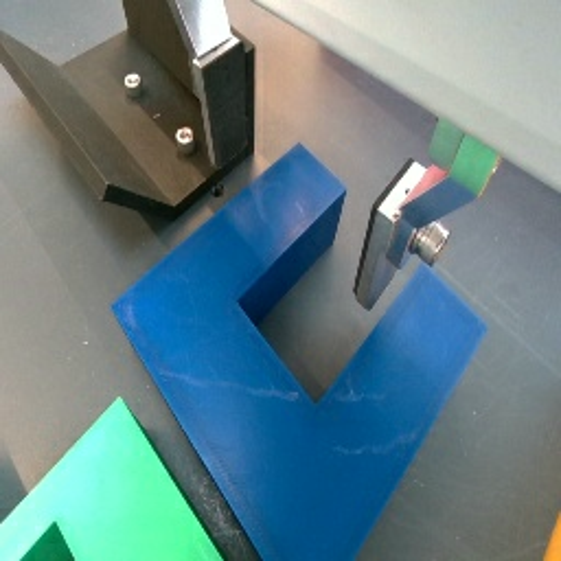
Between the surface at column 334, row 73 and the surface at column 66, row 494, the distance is 231 mm.
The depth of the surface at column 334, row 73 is 236 mm.
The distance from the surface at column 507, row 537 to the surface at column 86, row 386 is 169 mm.
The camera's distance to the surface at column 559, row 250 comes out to 183 mm.
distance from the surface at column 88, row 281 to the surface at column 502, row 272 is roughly 206 mm
